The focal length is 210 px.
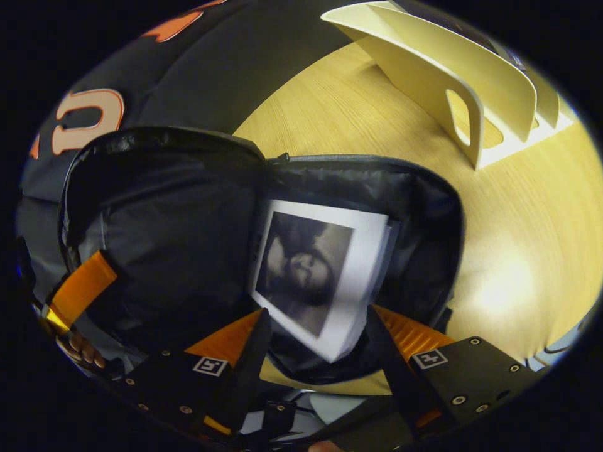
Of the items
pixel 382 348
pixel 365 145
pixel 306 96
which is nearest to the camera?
pixel 382 348

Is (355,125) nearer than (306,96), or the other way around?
(355,125)

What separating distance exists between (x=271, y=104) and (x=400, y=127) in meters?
0.386

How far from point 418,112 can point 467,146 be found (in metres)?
0.096

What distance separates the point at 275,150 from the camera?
40.0 cm

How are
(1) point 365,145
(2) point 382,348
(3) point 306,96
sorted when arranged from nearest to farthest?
(2) point 382,348
(1) point 365,145
(3) point 306,96

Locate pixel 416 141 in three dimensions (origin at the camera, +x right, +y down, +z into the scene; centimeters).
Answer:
(14.1, -12.1, 20.1)

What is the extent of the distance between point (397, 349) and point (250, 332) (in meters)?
0.086

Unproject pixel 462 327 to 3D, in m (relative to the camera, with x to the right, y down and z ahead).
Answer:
(0.174, 0.124, 0.138)

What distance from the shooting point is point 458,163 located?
0.163m

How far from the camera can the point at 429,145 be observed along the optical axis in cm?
18.8

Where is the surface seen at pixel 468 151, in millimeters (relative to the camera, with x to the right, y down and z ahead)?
(180, -94, 147)

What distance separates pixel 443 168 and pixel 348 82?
0.268 m

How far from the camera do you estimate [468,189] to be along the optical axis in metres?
0.154

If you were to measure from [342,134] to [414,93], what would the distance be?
138 millimetres

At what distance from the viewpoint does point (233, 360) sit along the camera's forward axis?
7.4cm

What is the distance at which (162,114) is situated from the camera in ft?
1.170

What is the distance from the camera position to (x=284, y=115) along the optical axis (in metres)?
0.398

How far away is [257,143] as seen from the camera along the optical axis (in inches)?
18.12

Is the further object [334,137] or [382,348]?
[334,137]

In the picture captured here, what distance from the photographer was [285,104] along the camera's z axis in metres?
0.406

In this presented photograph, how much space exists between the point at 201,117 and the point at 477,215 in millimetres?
639

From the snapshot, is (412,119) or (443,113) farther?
(412,119)
